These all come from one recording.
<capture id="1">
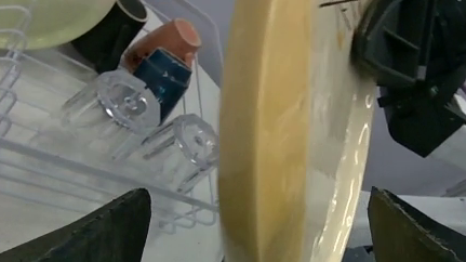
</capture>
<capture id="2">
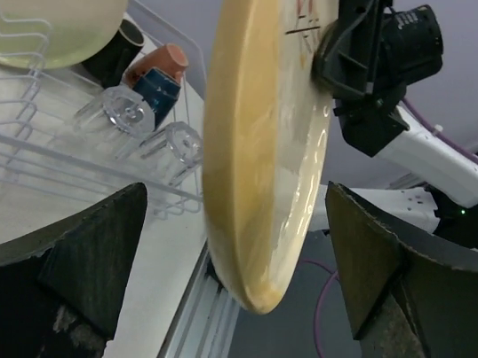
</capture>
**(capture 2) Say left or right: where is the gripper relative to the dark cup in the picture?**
Right

